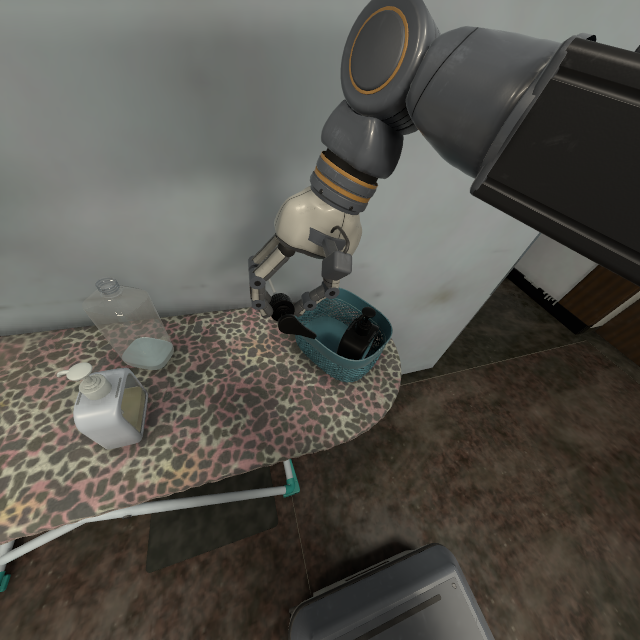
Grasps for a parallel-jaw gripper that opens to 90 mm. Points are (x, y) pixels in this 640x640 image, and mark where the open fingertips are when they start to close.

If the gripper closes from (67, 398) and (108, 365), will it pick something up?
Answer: Yes

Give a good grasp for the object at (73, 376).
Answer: [[71, 395], [102, 367]]

